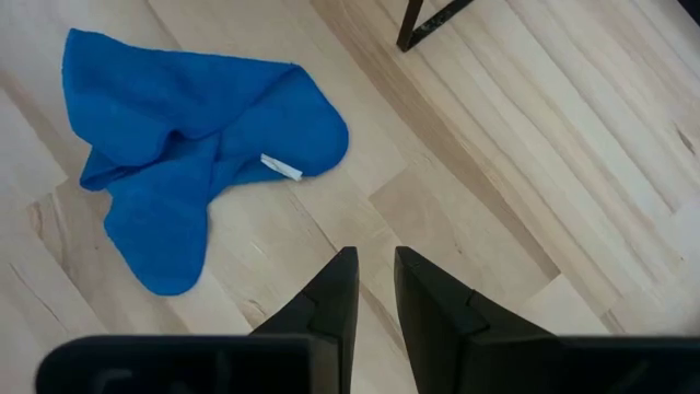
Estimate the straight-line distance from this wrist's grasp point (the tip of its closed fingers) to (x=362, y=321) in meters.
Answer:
0.197

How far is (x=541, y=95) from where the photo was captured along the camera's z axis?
31.2cm

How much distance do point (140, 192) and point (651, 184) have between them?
426 millimetres

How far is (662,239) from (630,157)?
0.251 ft

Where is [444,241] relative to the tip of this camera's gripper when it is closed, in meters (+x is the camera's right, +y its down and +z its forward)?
(0.072, 0.018, 0.188)

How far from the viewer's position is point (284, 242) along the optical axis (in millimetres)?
290

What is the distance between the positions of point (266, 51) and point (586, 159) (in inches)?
11.66

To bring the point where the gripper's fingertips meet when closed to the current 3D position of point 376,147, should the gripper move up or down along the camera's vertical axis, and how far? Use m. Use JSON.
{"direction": "up", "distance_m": 0.062}

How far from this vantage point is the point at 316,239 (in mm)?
292

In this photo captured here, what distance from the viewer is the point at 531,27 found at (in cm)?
31.7

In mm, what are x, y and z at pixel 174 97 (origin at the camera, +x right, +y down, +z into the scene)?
(-134, -78, 272)

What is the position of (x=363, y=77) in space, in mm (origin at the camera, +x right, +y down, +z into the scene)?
(15, -105, 305)

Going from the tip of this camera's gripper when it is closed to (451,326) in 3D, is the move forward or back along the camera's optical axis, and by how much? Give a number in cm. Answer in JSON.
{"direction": "back", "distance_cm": 4.9}

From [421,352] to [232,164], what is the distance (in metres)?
0.239

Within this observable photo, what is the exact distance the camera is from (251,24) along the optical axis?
304 mm

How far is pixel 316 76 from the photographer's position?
0.995 feet

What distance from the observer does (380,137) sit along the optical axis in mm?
302

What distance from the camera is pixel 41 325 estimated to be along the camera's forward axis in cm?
27.4

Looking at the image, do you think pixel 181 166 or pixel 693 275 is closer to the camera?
pixel 181 166

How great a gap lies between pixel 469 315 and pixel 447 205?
246 millimetres

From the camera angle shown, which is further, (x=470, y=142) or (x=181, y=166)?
(x=470, y=142)

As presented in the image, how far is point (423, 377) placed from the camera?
0.266 feet

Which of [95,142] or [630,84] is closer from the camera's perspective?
[95,142]

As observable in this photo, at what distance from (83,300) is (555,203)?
398mm

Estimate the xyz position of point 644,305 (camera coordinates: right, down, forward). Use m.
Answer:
(0.257, 0.093, 0.301)
